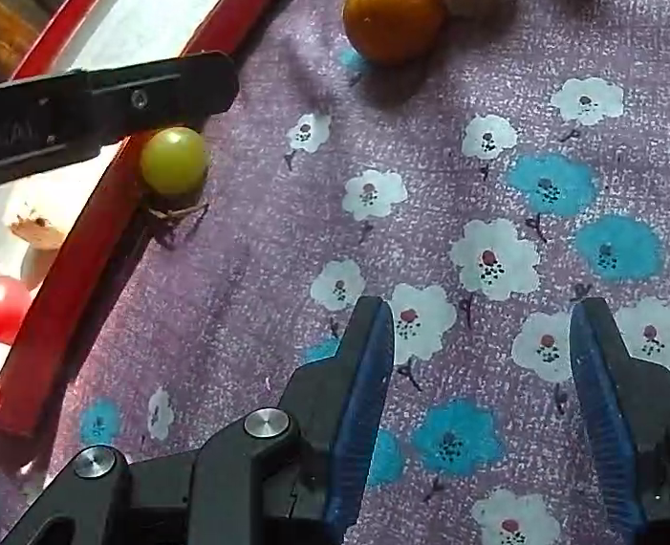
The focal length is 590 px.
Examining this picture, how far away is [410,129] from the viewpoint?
187mm

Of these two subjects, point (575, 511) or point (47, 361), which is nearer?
point (575, 511)

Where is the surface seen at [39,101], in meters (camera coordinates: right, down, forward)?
(-0.061, -0.030, 0.103)

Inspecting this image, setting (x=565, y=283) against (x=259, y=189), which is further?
(x=259, y=189)

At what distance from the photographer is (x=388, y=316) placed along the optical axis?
0.389ft

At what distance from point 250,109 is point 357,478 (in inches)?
7.10

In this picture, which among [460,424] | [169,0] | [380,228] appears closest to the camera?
[460,424]

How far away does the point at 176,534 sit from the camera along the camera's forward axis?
0.079 m

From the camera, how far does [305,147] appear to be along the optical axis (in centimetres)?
20.8

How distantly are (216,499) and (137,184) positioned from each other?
18.5 cm

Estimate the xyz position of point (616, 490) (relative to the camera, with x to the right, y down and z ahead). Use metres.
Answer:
(0.038, 0.033, 0.075)

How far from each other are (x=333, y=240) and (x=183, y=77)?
67 mm

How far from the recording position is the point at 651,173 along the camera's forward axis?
0.443ft

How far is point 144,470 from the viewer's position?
0.085 metres

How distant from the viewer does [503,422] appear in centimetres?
13.6

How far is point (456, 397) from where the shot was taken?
0.476ft

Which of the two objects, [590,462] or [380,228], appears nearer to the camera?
[590,462]

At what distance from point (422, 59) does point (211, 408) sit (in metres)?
0.138

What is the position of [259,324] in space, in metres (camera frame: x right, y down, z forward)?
(-0.025, 0.017, 0.189)

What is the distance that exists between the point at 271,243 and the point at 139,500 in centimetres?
12.8

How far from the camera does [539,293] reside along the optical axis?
142mm

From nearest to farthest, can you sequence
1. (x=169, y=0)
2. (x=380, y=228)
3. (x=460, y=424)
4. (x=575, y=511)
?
(x=575, y=511)
(x=460, y=424)
(x=380, y=228)
(x=169, y=0)

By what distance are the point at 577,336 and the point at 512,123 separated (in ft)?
0.260
